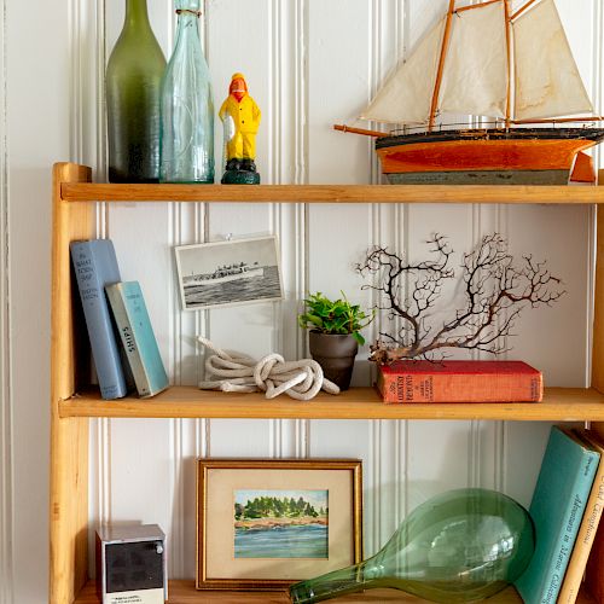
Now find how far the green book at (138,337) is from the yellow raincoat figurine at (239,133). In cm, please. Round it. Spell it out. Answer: Twenty-nine centimetres
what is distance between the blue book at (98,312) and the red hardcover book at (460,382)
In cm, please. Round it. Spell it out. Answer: Forty-six centimetres
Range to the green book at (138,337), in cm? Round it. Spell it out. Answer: One hundred seventy-two centimetres
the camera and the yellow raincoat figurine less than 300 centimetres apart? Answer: Yes
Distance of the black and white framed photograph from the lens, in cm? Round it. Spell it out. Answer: One hundred eighty-two centimetres
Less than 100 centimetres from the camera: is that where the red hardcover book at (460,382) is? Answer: No
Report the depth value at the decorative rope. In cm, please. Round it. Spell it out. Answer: One hundred seventy-five centimetres
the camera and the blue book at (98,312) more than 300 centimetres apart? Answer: No
